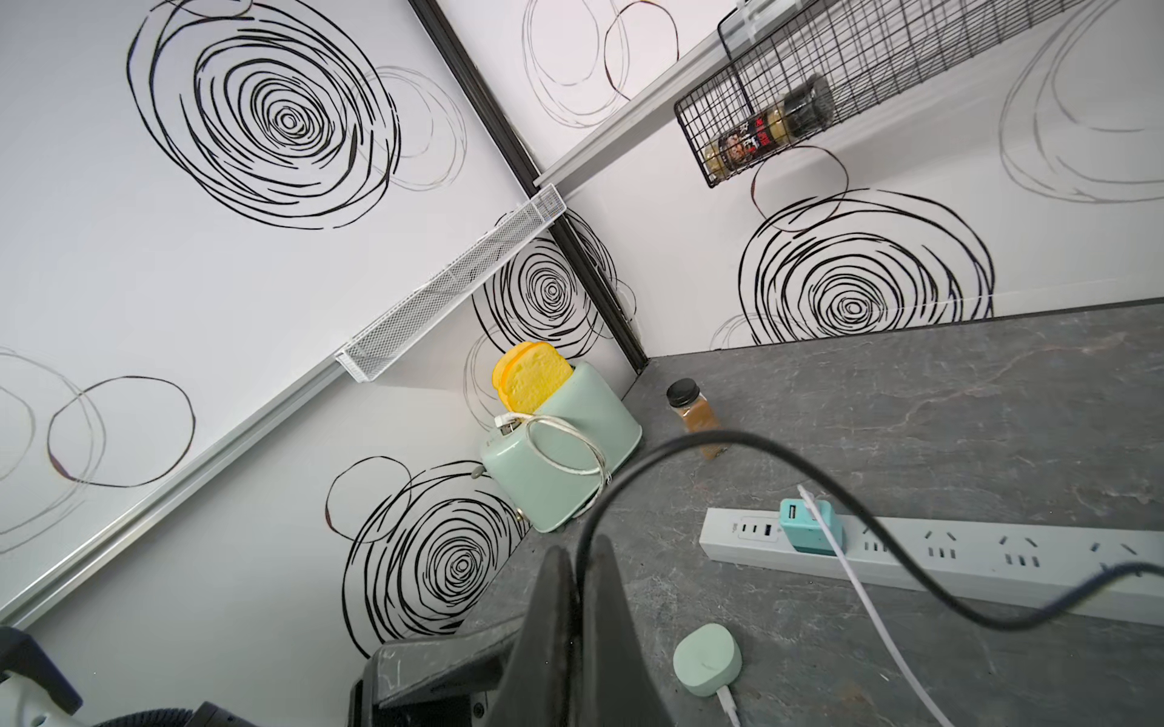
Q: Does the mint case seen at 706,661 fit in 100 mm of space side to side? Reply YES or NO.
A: YES
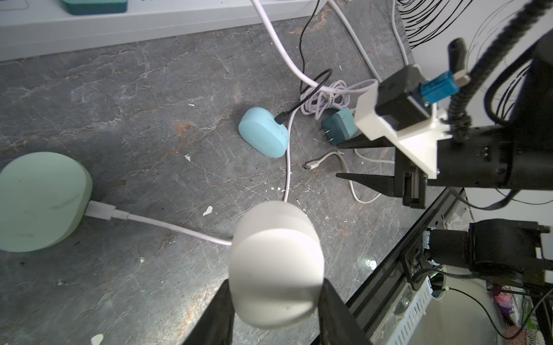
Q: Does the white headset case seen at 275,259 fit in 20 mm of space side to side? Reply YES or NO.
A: NO
